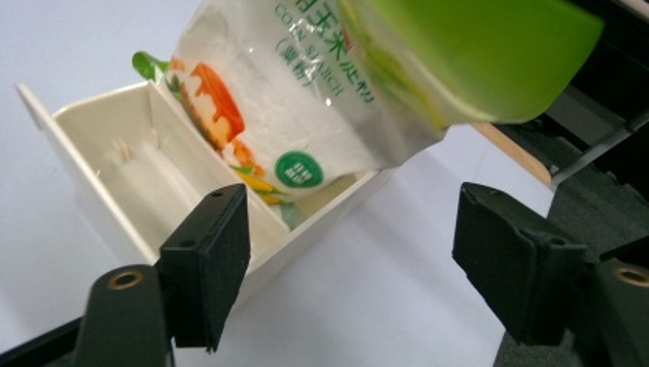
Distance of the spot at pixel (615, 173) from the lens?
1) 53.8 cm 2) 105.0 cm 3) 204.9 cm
3)
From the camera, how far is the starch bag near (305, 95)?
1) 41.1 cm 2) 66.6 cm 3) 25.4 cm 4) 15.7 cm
4)
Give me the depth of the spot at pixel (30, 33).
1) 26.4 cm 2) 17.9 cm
1)
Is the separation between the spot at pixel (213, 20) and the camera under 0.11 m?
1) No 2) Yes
1)
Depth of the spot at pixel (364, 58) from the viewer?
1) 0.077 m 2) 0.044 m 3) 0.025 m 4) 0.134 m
4)
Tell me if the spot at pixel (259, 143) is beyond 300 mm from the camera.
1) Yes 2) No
2)
